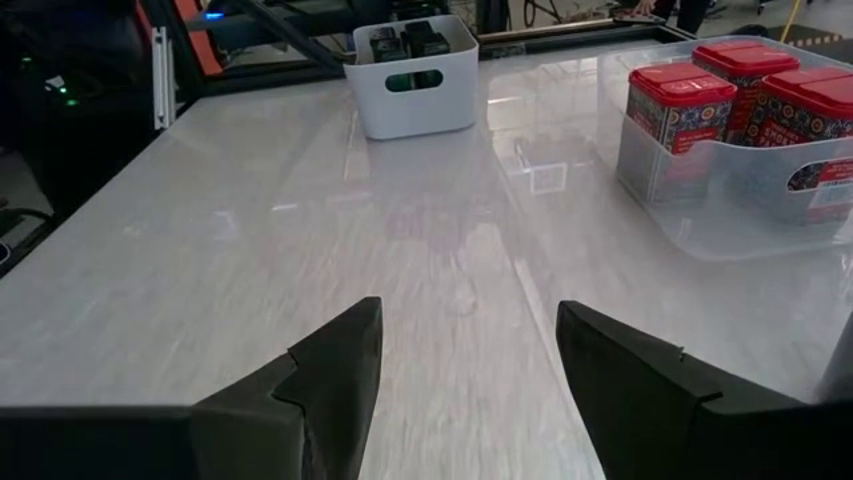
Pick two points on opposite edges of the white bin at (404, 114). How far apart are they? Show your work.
True size ≈ 12.9 cm
Edge pixels: (351, 85), (476, 69)
Size in the image = √((476 − 351)² + (85 − 69)²) = 126 px
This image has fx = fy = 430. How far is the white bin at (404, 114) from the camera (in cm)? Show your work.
Depth = focal length × true size ÷ size in the image = 430 × 12.9 ÷ 126 = 44.0 cm
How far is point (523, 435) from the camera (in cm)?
19.5
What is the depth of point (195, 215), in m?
0.380
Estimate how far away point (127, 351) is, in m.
0.261
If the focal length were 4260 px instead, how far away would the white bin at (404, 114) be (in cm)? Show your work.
Depth = focal length × true size ÷ size in the image = 4260 × 12.9 ÷ 126 = 436.1 cm
